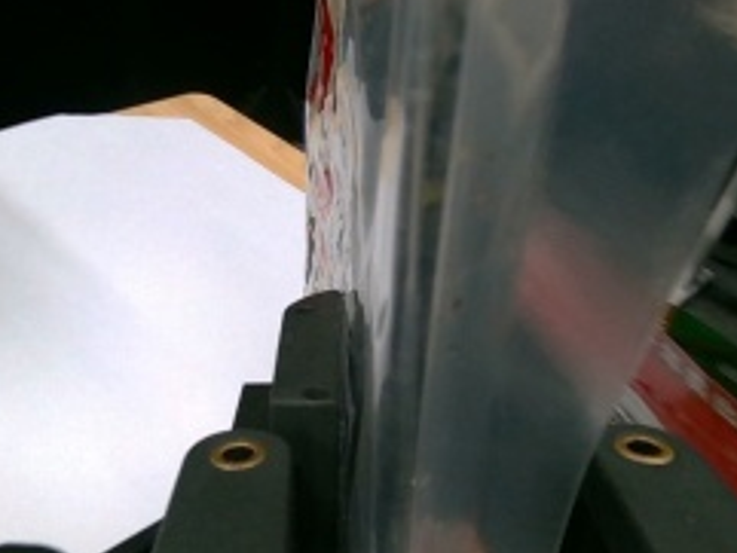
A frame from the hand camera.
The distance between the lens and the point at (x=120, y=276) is 18.8 in.
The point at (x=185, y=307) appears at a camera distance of 18.2 in.
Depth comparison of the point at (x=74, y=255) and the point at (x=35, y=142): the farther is the point at (x=35, y=142).
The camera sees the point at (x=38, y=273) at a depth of 18.3 in.
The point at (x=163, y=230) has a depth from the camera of 20.8 in.
